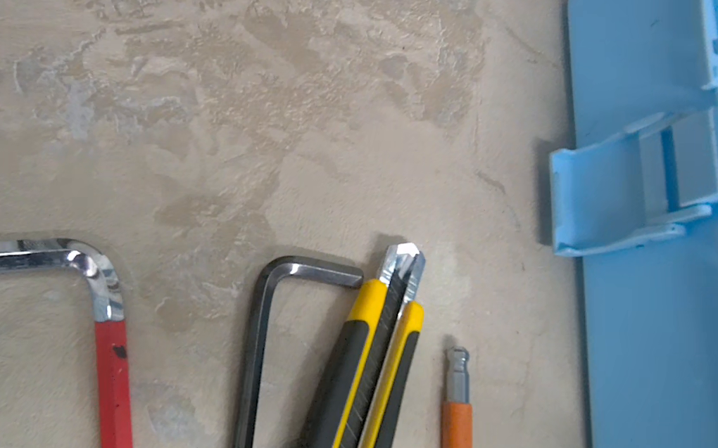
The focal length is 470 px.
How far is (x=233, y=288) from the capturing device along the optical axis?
18.1 cm

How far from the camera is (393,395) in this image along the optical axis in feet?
0.600

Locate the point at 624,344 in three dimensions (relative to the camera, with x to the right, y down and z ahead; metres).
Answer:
(0.112, 0.050, 0.220)

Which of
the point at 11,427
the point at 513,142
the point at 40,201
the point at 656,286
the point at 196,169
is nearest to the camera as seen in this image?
the point at 11,427

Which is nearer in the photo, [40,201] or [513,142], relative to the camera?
[40,201]

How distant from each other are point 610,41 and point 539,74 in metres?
0.032

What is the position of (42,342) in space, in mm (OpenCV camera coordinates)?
(-112, 39, 148)

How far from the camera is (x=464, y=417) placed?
197 mm

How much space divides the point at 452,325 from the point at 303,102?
0.376ft

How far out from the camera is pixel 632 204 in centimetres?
22.2

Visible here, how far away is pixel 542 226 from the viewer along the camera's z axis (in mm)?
252

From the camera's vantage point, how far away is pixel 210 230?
183 mm

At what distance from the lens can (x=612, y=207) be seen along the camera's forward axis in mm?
230

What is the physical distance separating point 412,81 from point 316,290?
110mm

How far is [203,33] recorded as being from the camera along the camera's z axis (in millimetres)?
203

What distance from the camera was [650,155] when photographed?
0.217m

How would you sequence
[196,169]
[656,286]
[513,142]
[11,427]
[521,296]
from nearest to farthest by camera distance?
[11,427]
[196,169]
[656,286]
[521,296]
[513,142]

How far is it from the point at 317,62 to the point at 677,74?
148mm

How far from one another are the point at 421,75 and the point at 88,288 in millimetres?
177

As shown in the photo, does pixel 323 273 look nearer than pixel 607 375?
Yes

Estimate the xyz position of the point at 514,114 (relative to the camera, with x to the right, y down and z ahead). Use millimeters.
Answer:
(76, -51, 262)

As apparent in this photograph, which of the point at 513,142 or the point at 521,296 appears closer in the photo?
the point at 521,296

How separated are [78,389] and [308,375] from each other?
8.6cm
